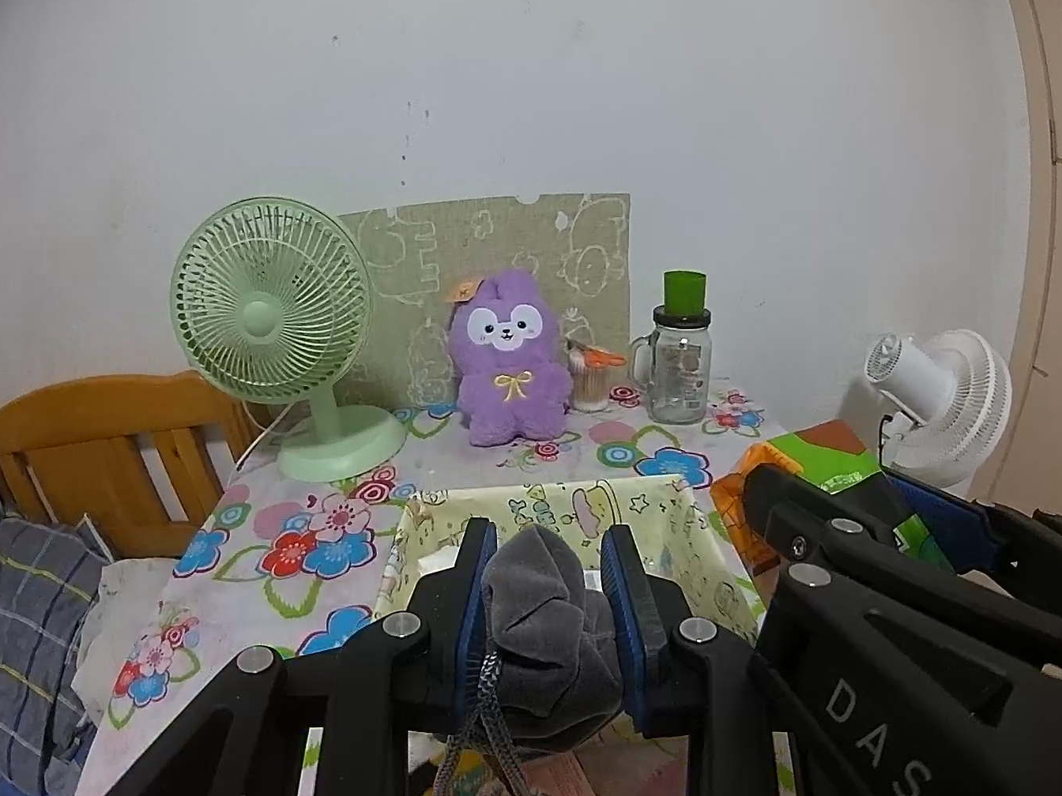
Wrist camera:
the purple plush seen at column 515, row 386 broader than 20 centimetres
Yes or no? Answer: No.
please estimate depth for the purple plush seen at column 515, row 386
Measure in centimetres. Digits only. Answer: 56.3
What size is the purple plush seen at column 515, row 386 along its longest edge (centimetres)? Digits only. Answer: 21.2
